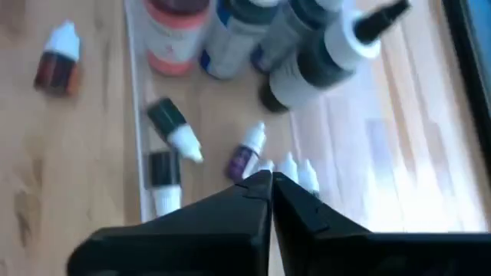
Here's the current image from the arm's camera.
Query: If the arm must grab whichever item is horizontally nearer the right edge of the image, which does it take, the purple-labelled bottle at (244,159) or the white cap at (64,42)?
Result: the purple-labelled bottle
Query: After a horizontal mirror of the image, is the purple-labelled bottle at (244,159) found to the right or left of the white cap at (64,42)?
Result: left
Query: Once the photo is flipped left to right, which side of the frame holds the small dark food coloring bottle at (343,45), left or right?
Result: left
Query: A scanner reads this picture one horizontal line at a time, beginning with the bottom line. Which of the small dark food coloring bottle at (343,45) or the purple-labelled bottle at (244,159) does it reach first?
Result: the purple-labelled bottle
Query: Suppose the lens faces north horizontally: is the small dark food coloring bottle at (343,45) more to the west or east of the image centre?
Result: east
